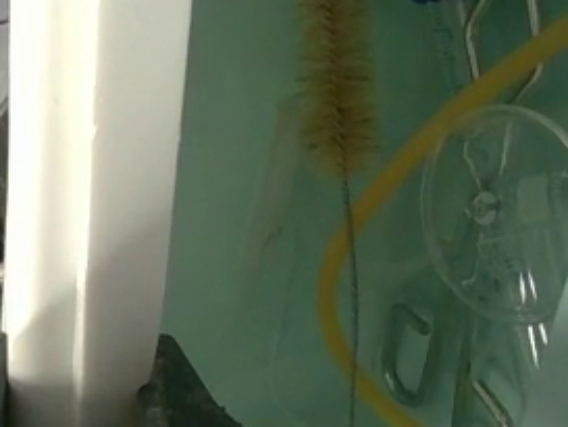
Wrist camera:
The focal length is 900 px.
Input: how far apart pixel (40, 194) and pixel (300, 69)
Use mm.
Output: Approx. 217 mm.
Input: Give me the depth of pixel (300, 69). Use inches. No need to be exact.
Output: Approx. 12 in.
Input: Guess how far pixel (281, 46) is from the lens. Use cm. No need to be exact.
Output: Approx. 33 cm.
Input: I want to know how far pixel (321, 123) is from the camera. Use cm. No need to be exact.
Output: Approx. 31 cm.
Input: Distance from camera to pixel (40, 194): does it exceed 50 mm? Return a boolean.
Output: True
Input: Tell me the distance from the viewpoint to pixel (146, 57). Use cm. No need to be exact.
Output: Approx. 10 cm.
